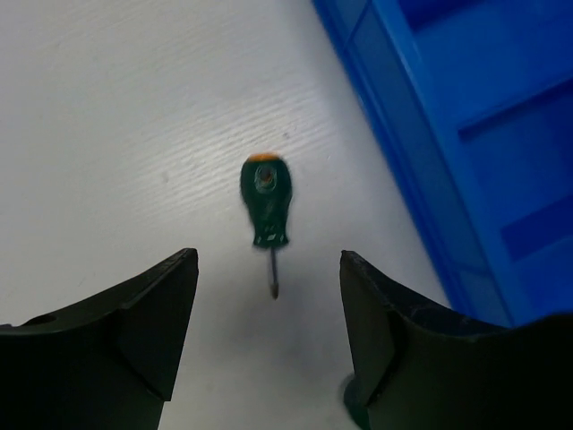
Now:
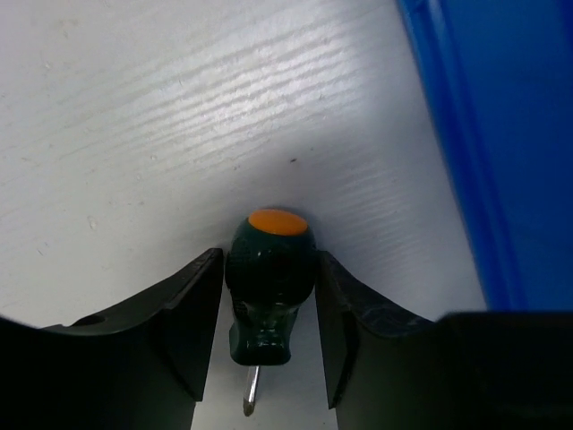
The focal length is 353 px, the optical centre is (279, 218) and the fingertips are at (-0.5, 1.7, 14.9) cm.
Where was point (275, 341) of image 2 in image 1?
[277, 233]
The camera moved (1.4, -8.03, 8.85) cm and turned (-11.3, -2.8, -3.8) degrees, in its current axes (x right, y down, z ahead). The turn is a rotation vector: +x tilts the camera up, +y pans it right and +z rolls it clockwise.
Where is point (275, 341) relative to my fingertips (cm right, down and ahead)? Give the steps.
Same point in image 1: (277, 233)
Lens distortion: small
With the camera's turn undone = (277, 233) rotated by (11.3, 2.8, 3.8) degrees = (296, 163)
Disparity in y = 163 - 341 = -178 px
Pixels from centre = 163 - 218 = -55 px
Depth = (focal length * move down - pixels from centre * move ahead) / disparity = (353 * (-8.03) - (-55) * 8.85) / (-178) = (-2834.59 - (-486.75)) / (-178) = -2347.84 / (-178) = 13.2 cm
Right of the camera = (x - centre x) * depth / focal length = (275 - 279) * 13.2 / 353 = -0.1 cm
Down from the camera = (y - centre y) * depth / focal length = (341 - 218) * 13.2 / 353 = 4.6 cm
Offset = (right, down, depth) - fingertips = (-0.1, 4.6, 13.2) - (-0.5, 1.7, 14.9) = (0.4, 2.9, -1.7) cm
Between the fingers? maybe
